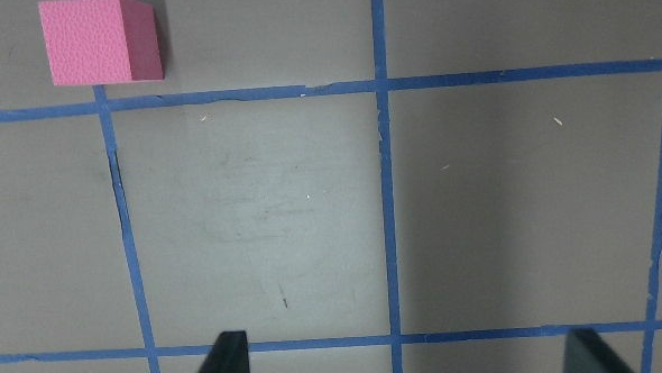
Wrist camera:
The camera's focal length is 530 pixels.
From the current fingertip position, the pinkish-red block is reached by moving 21 centimeters to the left, 11 centimeters up and 23 centimeters forward.
